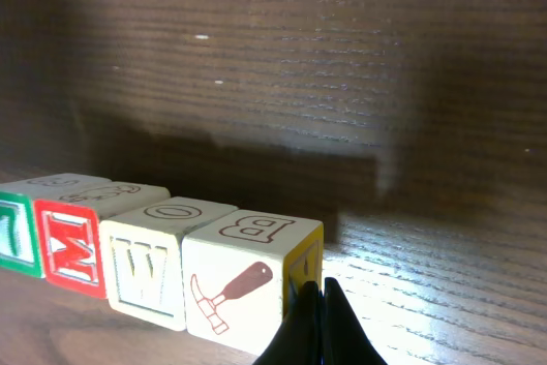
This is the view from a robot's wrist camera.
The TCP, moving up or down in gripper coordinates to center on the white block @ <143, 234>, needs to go 0.8in up.
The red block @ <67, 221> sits 3.2in from the gripper's fingertips.
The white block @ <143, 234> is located 2.0in from the end effector's fingertips.
